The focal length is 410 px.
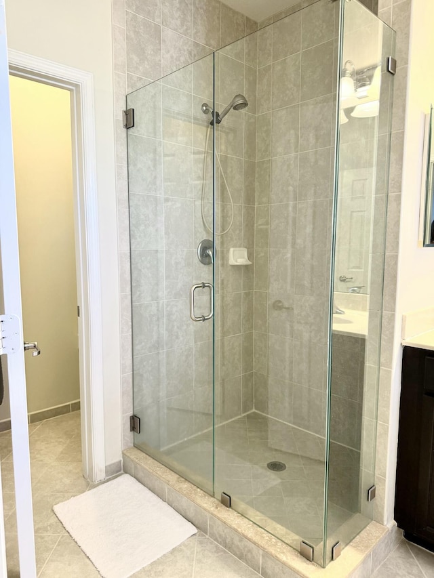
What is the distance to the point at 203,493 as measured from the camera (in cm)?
202

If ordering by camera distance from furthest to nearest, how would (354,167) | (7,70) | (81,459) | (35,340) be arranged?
1. (35,340)
2. (81,459)
3. (354,167)
4. (7,70)

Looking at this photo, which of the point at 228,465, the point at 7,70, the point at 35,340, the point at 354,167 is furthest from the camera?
the point at 35,340

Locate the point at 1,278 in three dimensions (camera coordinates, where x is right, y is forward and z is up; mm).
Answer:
(-694, 1305, 33)

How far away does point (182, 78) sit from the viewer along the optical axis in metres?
2.09

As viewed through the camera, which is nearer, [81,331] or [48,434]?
[81,331]

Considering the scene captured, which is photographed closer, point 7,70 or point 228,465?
point 7,70

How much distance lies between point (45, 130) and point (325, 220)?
94.4 inches

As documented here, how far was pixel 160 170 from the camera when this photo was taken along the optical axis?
88.6 inches

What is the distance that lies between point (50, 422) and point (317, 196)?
2634 mm

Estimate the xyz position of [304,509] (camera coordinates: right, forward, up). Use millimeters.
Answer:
(356, 1658, -902)

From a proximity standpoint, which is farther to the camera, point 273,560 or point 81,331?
point 81,331

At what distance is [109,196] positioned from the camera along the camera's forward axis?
2.25 m

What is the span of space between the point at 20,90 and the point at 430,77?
263 centimetres

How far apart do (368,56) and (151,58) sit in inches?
52.1

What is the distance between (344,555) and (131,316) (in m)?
1.57

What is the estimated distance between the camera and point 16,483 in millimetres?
1299

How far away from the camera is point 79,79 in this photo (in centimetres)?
208

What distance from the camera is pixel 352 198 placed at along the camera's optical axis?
1569 millimetres

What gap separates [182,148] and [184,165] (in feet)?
0.30

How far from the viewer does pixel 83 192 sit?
84.8 inches

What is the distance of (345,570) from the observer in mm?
1523

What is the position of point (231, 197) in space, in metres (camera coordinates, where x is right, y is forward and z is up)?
(0.07, 1.98, 0.45)
